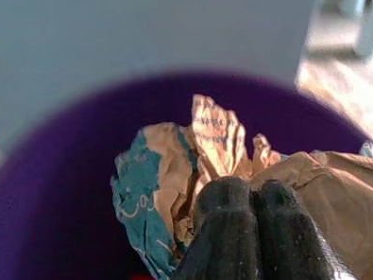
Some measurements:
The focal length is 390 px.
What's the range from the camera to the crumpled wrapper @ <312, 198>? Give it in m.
0.115 meters
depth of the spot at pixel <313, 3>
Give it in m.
0.400 meters
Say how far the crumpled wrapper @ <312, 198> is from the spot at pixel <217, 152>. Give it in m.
0.035 meters
